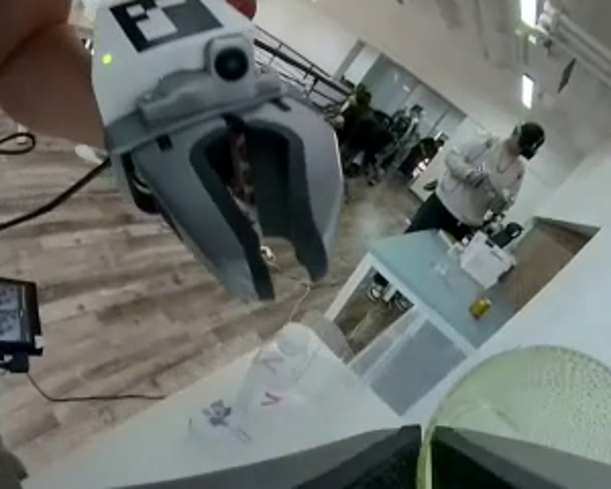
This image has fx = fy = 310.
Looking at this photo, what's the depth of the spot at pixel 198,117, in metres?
0.158 metres.

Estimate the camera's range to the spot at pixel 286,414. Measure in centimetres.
44.1 centimetres.

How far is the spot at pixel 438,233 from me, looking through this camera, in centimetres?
190.2 centimetres.

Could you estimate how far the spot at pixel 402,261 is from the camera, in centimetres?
126.7 centimetres.

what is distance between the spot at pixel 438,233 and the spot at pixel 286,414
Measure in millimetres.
1751 millimetres.

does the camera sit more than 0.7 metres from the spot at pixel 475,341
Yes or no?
Yes.

